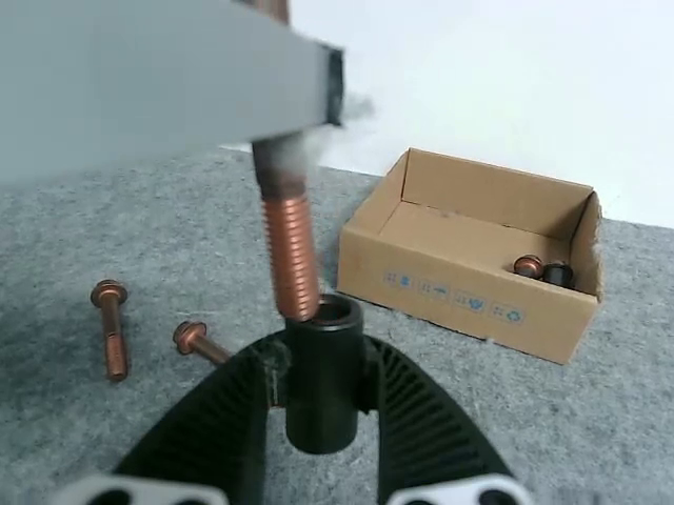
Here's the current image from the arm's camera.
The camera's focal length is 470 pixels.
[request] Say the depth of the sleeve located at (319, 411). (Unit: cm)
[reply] 11.1 cm
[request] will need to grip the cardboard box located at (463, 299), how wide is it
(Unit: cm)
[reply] 15.6 cm
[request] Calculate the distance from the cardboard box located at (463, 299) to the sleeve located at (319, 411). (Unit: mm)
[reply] 190 mm
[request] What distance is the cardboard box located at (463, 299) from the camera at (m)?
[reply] 0.285 m
